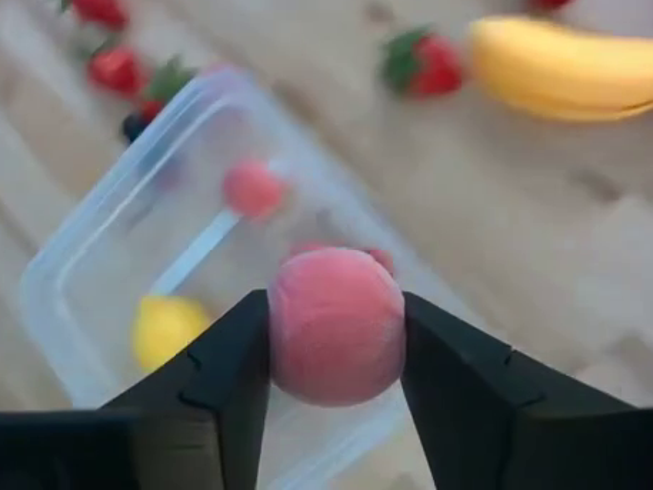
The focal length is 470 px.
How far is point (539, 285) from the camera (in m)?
0.226
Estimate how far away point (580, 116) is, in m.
0.206
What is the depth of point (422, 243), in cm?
24.3
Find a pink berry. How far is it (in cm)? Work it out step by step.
Pixel: (337, 326)
Opposite edges: (334, 248), (340, 406)
Apparent size = √((340 - 334)² + (406 - 248)²) = 158 px
Real size ≈ 3.3 cm
Distance from the camera = focal length · real size / apparent size = 470 · 3.3 / 158 = 9.8 cm
